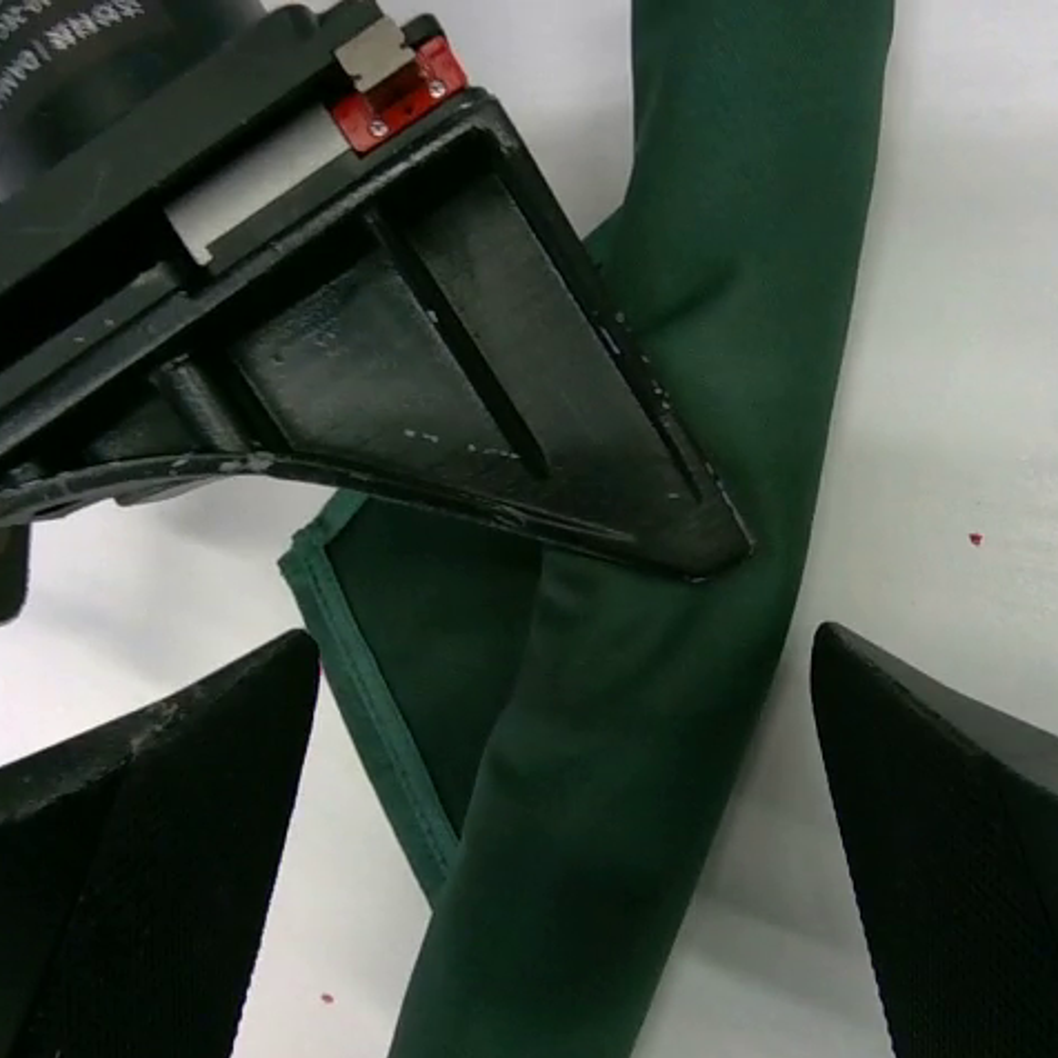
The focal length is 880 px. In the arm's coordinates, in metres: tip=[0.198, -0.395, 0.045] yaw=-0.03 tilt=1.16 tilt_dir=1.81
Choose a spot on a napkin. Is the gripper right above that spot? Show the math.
Napkin: pixel (621, 756)
Going straight down, the gripper lands at: (572, 647)
Gap right in the image ≈ 0.007 m
Gap up in the image ≈ -0.019 m
Image right, in the arm's axes = (cos(yaw), sin(yaw)) = (cos(-0.03), sin(-0.03)) = (1.000, -0.030)
Image up, in the arm's axes = (-sin(yaw), cos(yaw)) = (0.030, 1.000)
Move = gap right · image right + gap up · image up = 0.007 · (1.000, -0.030) + (-0.019) · (0.030, 1.000) = (0.006, -0.019) m
Target = tip + move = (0.198, -0.395) + (0.006, -0.019) = (0.204, -0.414) m
Distance to move = √(0.006² + (-0.019)²) = 0.01992 m
Lined up (within 0.02 m)? 0.01992 < 0.02, so yes
